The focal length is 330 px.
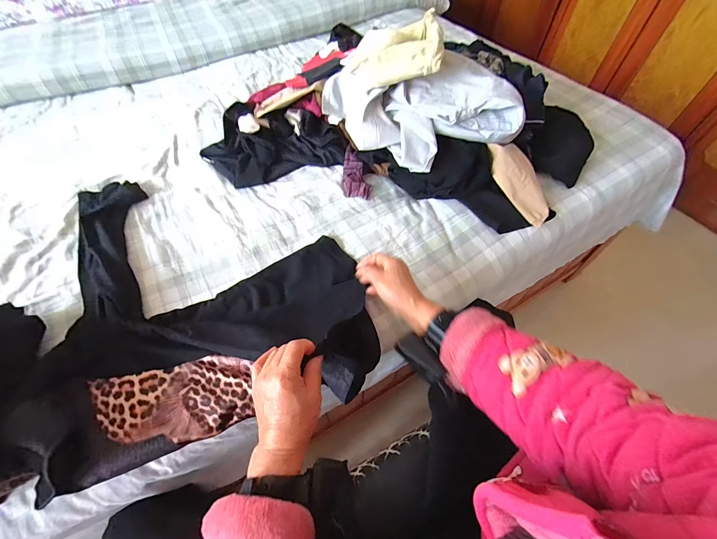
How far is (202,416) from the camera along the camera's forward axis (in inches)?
18.44

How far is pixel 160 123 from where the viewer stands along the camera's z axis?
91.7cm

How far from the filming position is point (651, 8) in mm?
1435

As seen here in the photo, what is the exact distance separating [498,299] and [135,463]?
727mm

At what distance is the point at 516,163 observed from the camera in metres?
0.701

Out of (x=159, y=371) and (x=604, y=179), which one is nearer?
(x=159, y=371)

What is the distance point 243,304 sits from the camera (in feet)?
1.852

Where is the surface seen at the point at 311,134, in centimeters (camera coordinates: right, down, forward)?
(-11.7, -33.7, 81.2)

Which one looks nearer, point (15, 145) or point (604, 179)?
point (604, 179)

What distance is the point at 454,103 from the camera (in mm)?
675

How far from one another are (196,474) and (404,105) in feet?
2.634

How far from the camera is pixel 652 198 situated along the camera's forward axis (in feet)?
3.148

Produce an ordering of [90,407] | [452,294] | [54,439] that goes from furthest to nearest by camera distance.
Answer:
[452,294]
[90,407]
[54,439]

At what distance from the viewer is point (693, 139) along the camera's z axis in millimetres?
1593

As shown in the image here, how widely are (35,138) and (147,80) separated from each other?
0.378 m

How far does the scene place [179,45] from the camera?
3.625 ft

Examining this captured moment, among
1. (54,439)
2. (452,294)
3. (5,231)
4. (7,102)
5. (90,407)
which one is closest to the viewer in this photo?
(54,439)

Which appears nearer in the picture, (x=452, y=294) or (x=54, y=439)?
(x=54, y=439)

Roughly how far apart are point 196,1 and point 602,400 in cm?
182.6

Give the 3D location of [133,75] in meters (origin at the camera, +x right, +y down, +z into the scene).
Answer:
(-0.746, -0.640, 1.076)

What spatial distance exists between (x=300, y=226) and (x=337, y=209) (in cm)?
9.0

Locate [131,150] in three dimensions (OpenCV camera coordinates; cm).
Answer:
(-59.8, -31.2, 85.6)

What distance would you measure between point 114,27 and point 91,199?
91.2 centimetres
